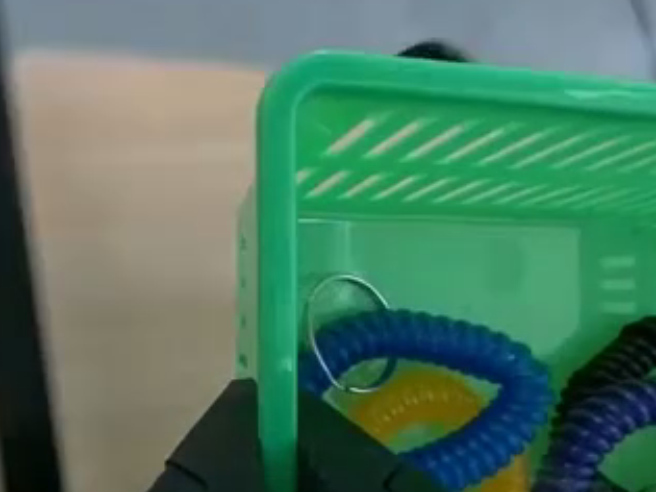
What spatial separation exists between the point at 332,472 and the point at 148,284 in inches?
10.20

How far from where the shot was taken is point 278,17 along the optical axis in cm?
140.1

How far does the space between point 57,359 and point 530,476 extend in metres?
0.199

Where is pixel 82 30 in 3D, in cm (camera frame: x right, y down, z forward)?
(-42.8, -37.7, 113.7)

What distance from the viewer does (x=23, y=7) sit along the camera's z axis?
108.1 cm

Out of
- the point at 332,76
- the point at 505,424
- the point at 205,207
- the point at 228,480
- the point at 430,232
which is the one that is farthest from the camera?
the point at 205,207

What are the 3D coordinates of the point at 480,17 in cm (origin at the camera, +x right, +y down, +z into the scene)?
(35.6, -55.4, 176.9)

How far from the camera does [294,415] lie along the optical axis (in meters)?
0.082

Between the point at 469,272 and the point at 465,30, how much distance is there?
1661 mm

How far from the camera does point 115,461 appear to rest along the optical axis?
0.935ft

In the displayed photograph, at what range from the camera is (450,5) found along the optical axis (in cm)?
171.8

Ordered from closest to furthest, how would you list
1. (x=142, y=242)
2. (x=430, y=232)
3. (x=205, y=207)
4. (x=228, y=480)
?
(x=228, y=480) → (x=430, y=232) → (x=142, y=242) → (x=205, y=207)

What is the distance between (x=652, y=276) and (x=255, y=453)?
151 millimetres

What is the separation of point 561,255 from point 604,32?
6.942 ft

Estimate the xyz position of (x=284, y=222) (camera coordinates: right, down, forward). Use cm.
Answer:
(-0.6, -0.3, 8.5)

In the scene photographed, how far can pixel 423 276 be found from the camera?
0.170 m

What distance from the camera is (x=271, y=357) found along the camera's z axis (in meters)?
0.082

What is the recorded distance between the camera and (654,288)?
194 mm

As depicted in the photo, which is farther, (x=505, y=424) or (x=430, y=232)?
(x=430, y=232)

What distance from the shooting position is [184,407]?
313mm

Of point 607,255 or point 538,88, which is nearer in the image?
point 538,88

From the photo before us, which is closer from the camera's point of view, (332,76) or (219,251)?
(332,76)

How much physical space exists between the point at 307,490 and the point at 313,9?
4.867 feet
